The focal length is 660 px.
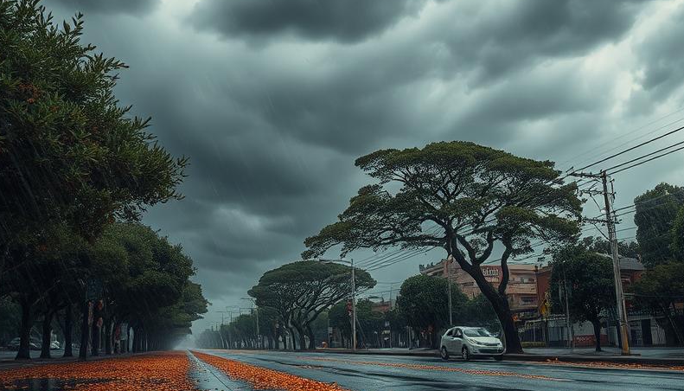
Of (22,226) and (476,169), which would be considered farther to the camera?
(476,169)

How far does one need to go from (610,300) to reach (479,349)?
44.1 feet

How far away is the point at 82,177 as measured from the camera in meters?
14.1

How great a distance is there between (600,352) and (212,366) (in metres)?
21.9

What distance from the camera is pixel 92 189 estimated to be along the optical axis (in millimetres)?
15530

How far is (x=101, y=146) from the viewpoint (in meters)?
15.0

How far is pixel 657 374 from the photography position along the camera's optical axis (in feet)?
61.6

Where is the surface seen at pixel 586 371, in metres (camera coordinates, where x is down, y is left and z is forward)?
(5.64, -7.85, 20.75)

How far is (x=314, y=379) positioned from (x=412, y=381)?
285 centimetres

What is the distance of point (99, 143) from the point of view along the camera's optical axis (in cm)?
1503

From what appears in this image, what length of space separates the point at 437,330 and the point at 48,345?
38420mm

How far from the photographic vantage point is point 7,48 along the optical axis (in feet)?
42.0

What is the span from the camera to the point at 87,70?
15.4 m

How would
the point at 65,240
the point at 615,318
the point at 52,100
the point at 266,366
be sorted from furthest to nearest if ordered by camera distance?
the point at 615,318 > the point at 266,366 > the point at 65,240 > the point at 52,100

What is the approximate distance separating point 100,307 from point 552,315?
36954mm

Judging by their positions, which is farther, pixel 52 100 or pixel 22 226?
pixel 22 226

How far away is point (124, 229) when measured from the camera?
43822 mm

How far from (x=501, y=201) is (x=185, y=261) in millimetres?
26645

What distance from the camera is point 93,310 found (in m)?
31.9

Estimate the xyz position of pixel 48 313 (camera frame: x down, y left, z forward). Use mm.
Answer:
(7596, 18809, 42887)

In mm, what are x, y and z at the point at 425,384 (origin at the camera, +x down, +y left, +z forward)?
(4440, -1962, 15346)

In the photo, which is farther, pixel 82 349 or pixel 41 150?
pixel 82 349

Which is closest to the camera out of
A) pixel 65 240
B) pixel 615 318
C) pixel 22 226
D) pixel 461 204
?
pixel 22 226
